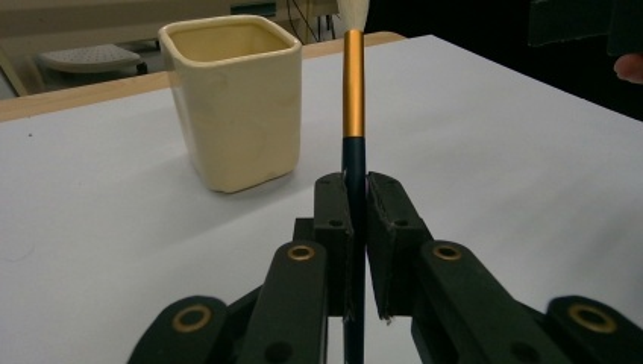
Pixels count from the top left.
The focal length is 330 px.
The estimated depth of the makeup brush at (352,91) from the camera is 9.0 cm.
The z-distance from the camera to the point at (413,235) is 7.6 cm.
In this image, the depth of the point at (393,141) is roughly 33.3 cm.
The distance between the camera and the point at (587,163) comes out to 32.7 cm.
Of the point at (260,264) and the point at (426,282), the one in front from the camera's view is the point at (426,282).
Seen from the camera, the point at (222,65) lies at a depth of 19.0 cm.
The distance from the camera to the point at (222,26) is 25.1 cm.
